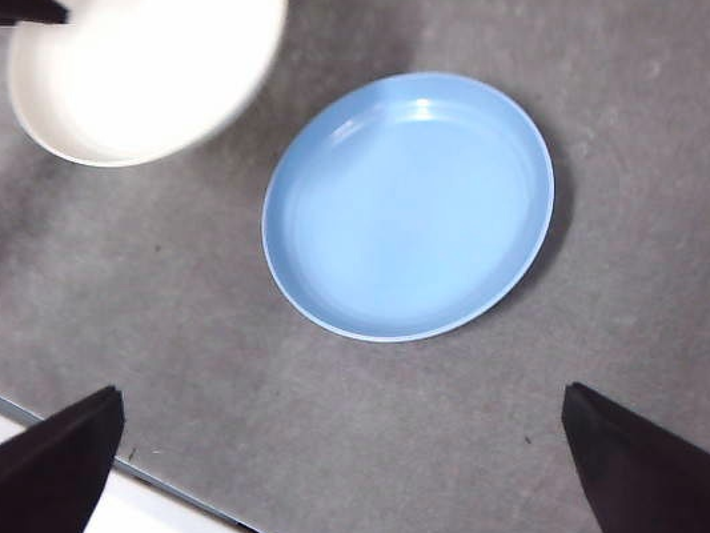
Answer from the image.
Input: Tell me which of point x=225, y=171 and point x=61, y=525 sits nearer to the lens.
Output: point x=61, y=525
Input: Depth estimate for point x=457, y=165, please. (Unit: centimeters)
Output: 41.8 centimetres
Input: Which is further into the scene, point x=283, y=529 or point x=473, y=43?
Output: point x=473, y=43
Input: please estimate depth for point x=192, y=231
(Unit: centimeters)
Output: 47.5 centimetres
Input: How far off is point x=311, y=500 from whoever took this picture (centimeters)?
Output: 37.0 centimetres
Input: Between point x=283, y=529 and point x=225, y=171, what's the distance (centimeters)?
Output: 27.4 centimetres
